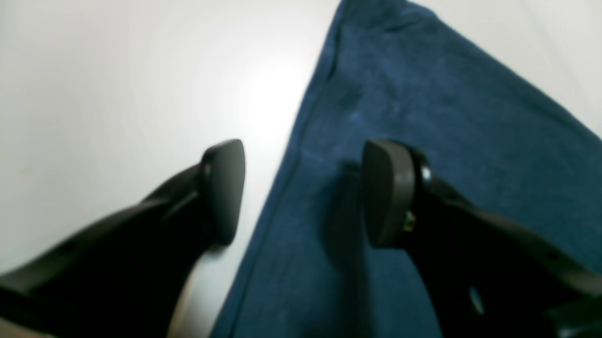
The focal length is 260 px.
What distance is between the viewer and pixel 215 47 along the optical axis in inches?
5.10

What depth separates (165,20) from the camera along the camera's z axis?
0.125m

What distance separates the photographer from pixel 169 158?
0.391 ft

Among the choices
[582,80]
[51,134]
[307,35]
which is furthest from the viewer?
[582,80]

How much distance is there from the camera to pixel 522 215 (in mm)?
163

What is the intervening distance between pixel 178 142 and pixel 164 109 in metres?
0.017

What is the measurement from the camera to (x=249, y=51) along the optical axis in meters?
0.133

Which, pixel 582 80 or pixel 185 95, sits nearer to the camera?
pixel 185 95

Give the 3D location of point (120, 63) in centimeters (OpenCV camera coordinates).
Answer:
(-8.7, -5.1, 11.9)

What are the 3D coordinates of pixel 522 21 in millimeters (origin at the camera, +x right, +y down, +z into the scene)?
(155, -108, 180)

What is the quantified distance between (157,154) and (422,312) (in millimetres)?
157

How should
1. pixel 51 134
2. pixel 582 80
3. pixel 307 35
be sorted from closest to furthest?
pixel 51 134 → pixel 307 35 → pixel 582 80

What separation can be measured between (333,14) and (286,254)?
137 mm

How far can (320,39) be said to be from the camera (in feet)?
0.472

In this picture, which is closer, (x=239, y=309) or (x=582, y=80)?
(x=239, y=309)

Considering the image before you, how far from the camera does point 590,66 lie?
191mm

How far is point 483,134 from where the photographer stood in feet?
0.542

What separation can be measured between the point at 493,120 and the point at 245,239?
174 millimetres

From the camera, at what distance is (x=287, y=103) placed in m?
0.135

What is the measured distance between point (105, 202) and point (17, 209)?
33 millimetres

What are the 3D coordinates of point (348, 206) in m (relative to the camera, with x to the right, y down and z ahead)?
(0.022, 0.018, 0.136)

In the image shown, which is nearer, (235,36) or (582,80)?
(235,36)

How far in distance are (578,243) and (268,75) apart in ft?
0.755
